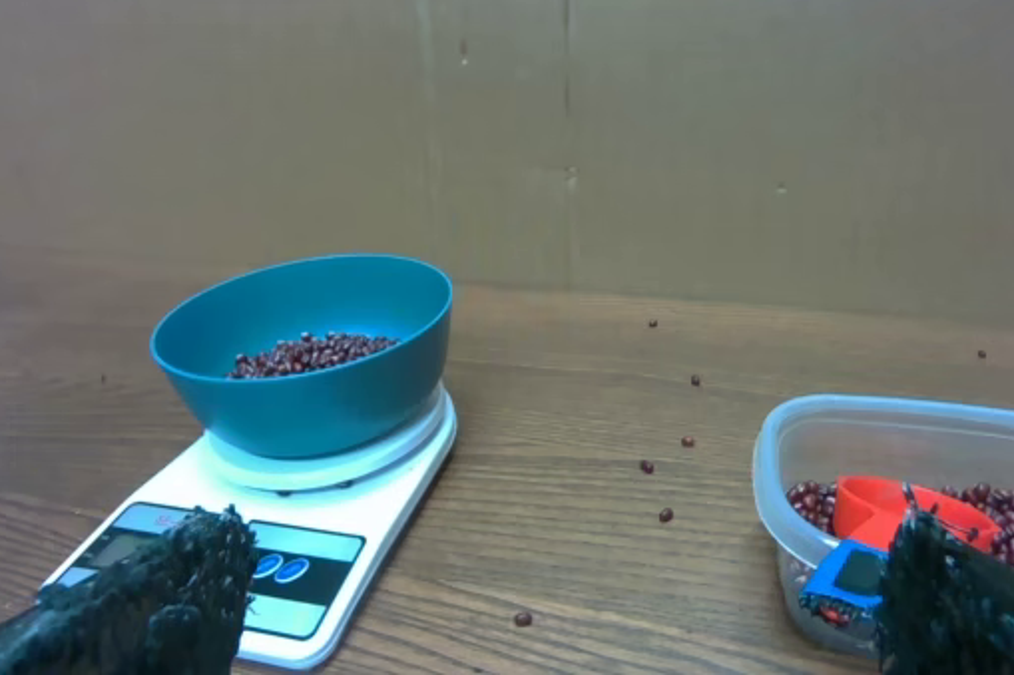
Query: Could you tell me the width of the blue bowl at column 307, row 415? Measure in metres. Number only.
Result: 0.137
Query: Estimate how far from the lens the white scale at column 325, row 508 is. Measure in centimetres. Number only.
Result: 33.9
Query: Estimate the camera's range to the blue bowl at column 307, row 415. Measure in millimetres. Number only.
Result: 321
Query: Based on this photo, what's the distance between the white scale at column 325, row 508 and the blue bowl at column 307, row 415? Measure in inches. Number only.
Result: 2.2
